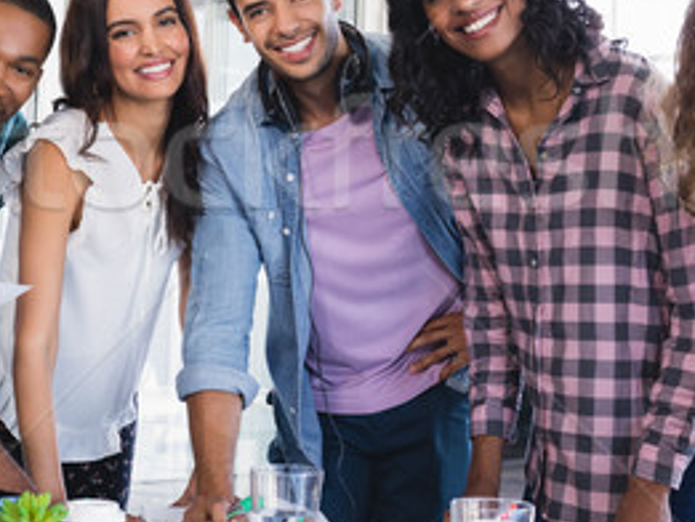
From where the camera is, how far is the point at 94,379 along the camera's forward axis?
6.57 feet

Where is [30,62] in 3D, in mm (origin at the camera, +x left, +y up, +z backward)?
(510, 318, -2042)

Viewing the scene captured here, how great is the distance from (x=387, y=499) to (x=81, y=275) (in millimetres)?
577

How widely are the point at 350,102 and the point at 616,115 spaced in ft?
1.52

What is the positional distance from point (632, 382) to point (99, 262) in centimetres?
80

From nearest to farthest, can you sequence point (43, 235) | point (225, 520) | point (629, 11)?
point (225, 520)
point (43, 235)
point (629, 11)

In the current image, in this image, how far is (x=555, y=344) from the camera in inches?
71.2

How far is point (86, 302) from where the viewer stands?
77.4 inches

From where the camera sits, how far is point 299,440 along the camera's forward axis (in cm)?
200

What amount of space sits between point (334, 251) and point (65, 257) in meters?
0.41

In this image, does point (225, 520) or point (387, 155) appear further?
point (387, 155)

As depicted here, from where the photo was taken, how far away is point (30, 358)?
1.80 m

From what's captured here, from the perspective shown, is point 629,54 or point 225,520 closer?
point 225,520

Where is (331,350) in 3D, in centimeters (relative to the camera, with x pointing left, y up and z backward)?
(3, -14, -200)

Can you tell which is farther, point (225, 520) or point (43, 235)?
point (43, 235)

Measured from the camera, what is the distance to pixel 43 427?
5.76 feet

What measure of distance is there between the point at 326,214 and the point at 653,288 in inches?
20.2

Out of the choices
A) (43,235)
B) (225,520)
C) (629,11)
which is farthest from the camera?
(629,11)

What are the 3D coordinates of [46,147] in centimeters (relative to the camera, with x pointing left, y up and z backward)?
(44, 17, -189)

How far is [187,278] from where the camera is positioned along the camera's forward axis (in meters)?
2.14

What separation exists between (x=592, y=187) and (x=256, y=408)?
8.01ft

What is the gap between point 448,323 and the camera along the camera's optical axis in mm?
1996

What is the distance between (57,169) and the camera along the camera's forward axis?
188 centimetres
